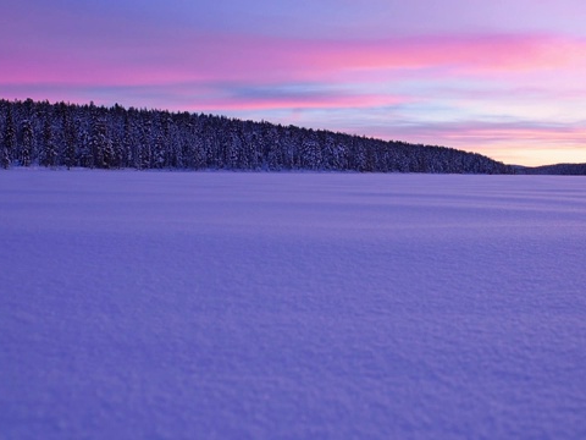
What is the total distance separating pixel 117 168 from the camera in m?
76.6

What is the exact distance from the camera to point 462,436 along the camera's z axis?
2335 millimetres

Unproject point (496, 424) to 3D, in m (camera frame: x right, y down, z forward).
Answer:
(1.05, 1.05, 2.43)

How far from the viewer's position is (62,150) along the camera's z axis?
242 feet

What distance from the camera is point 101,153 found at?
234 ft

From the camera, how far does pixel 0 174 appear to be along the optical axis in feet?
123

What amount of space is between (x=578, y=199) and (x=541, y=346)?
58.8 ft

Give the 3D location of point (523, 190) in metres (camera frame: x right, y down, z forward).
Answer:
(13.67, -1.78, 28.01)

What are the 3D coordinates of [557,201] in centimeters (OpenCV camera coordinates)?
(989, -71, 1761)

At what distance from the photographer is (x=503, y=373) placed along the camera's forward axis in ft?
9.59

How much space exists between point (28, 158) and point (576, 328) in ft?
248

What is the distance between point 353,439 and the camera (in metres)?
2.31

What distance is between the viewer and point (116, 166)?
250ft

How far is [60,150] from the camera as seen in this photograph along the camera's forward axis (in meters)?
74.8
